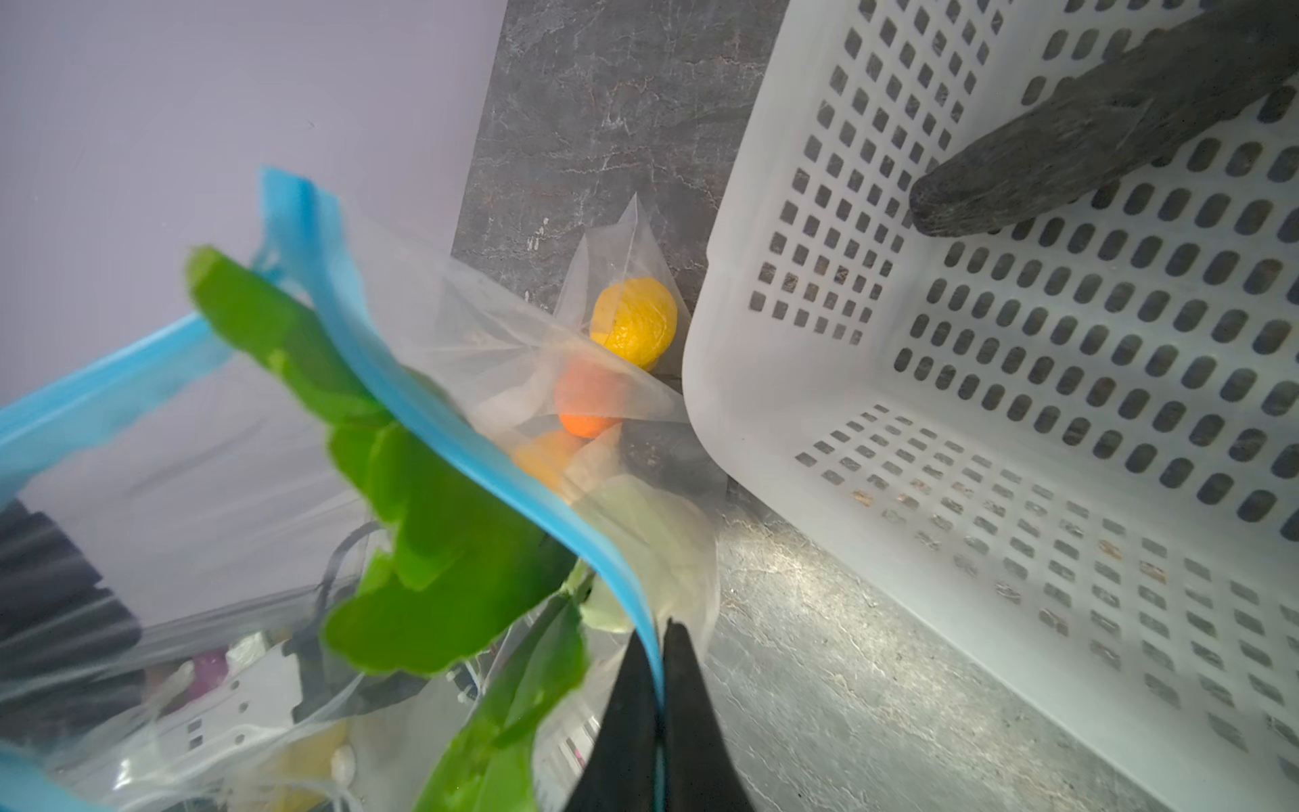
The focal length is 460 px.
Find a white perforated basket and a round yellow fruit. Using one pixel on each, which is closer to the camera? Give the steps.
White perforated basket: pixel (1008, 410), depth ≈ 19.4 cm
Round yellow fruit: pixel (633, 319), depth ≈ 29.4 cm
Depths: 19.4 < 29.4
Closer: white perforated basket
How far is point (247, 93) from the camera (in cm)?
40.8
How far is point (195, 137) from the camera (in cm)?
40.0
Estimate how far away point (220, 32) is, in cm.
38.2
